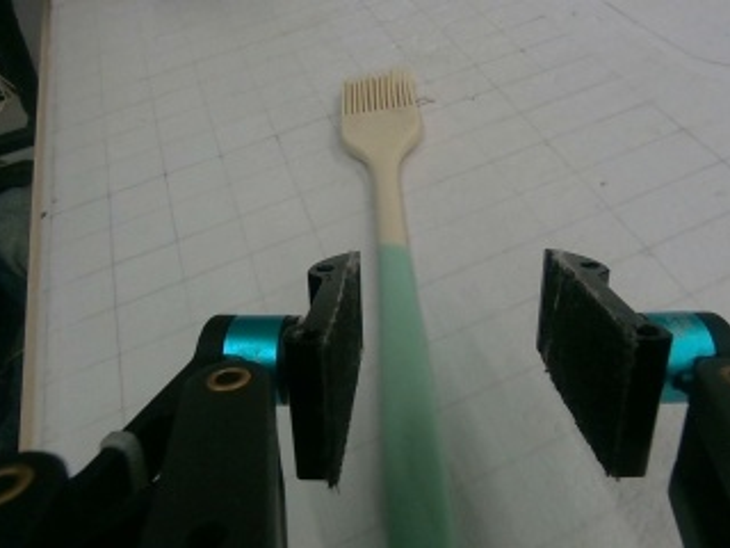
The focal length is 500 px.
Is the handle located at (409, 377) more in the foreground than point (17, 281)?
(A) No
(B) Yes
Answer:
B
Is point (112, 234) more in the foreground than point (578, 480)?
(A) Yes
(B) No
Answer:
B
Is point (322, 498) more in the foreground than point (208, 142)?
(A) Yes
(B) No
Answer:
A
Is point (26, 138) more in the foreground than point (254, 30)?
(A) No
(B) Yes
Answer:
A
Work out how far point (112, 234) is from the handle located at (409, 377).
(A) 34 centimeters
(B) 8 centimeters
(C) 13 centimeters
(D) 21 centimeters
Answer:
C
